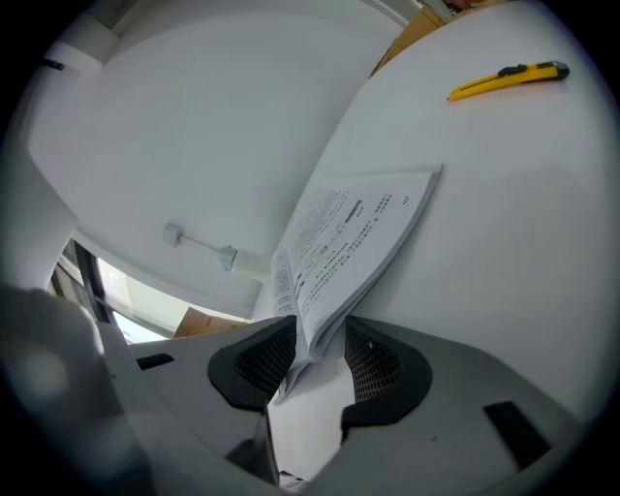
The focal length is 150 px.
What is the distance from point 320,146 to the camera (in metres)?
0.54

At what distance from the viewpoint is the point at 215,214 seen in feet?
1.79

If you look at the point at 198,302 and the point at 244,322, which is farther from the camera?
the point at 244,322

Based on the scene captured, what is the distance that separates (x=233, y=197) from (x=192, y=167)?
0.728ft

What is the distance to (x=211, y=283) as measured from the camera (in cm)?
64.7

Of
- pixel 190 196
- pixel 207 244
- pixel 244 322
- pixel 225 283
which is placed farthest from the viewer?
pixel 244 322

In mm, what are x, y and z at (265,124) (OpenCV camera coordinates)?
(-193, -478, 460)

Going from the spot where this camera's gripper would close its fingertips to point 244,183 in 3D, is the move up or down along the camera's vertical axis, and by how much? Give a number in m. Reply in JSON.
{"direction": "up", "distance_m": 0.306}

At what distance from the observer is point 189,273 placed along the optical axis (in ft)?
1.96

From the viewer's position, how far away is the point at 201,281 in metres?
0.63

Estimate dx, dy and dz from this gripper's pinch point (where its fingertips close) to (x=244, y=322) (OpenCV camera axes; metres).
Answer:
(-0.459, 0.451, 0.743)

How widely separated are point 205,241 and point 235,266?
1.074ft

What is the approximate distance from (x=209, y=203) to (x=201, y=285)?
42.3cm

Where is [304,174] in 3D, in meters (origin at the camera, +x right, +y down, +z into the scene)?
(-0.043, -0.298, 0.576)

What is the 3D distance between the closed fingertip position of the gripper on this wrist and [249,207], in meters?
0.58

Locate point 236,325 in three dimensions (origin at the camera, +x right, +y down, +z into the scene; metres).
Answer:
(-0.496, 0.502, 0.799)

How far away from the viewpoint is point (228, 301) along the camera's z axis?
698mm

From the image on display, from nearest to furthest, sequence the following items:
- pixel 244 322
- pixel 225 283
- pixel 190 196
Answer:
pixel 190 196
pixel 225 283
pixel 244 322

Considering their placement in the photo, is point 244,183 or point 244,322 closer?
point 244,183

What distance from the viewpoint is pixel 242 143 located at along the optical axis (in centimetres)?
46.8

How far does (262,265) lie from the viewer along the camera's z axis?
424mm

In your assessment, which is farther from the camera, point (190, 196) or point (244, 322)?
point (244, 322)

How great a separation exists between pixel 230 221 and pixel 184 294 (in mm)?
491

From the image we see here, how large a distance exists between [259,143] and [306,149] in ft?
0.63

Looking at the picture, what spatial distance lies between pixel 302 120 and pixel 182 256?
0.81 meters

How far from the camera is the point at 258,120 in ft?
1.46
